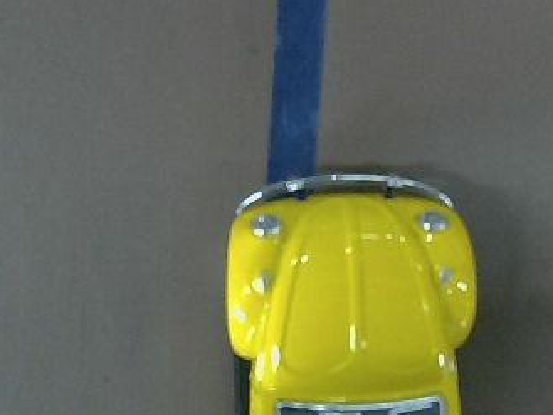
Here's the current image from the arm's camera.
- point column 281, row 395-point column 111, row 336 closer to camera: point column 281, row 395
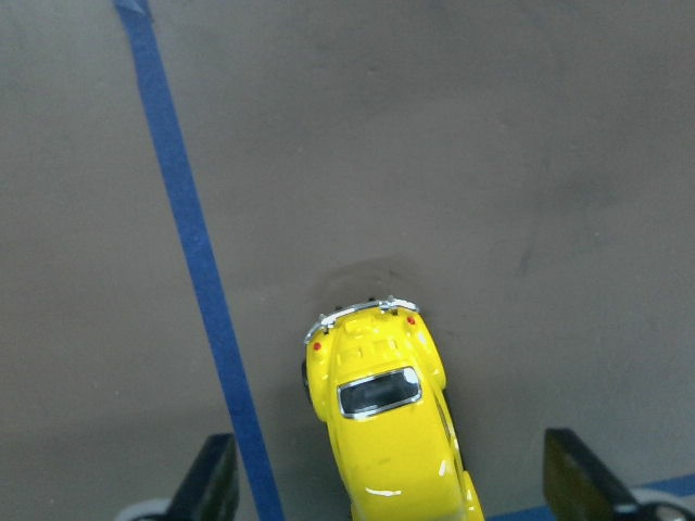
- point column 481, row 181-point column 386, row 399 closer to camera: point column 386, row 399
